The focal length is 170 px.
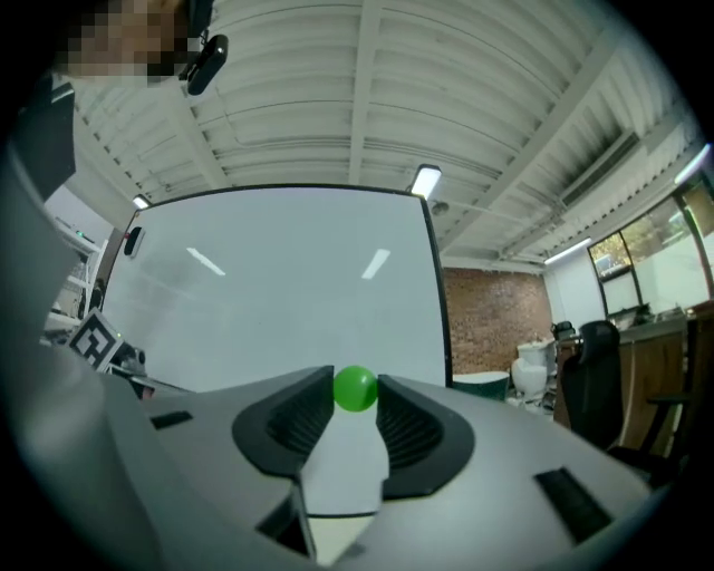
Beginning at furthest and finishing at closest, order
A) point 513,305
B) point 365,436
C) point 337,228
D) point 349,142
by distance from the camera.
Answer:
point 513,305 > point 349,142 > point 337,228 > point 365,436

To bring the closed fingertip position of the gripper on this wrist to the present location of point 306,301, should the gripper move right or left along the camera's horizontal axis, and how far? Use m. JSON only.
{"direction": "left", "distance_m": 0.103}

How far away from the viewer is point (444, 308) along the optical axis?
1.259 feet

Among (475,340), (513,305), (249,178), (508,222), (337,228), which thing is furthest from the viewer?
(513,305)

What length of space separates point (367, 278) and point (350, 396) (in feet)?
1.00

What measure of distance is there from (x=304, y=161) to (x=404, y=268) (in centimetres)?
177.9

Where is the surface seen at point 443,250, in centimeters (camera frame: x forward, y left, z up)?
(290.2, -161.0, 60.2)

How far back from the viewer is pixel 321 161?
4.972ft

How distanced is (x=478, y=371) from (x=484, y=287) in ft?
5.42

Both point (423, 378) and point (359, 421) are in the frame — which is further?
point (423, 378)

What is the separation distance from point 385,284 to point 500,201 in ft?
7.83

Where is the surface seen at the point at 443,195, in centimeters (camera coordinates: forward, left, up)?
(191.4, -112.9, 113.5)

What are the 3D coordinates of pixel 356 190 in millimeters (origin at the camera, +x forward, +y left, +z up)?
(478, 1, 284)

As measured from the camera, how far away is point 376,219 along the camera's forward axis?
0.45m

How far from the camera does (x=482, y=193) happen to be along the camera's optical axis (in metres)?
1.78

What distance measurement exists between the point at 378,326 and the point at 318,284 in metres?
0.16

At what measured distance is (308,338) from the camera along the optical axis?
334 millimetres

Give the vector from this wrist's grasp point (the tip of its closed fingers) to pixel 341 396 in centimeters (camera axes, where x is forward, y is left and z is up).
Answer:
(-0.7, 0.3, -2.3)

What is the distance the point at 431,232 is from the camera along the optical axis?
45.3 centimetres

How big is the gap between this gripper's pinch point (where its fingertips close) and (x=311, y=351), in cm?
25.3

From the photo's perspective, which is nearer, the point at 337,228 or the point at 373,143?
the point at 337,228

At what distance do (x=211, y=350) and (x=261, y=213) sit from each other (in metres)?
0.37

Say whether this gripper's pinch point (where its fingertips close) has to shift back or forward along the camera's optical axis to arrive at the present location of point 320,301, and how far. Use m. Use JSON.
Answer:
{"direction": "forward", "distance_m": 0.255}

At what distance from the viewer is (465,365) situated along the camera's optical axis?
2.46 m

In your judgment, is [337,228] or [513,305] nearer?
[337,228]

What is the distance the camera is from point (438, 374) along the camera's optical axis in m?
0.34

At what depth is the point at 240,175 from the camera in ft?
5.09
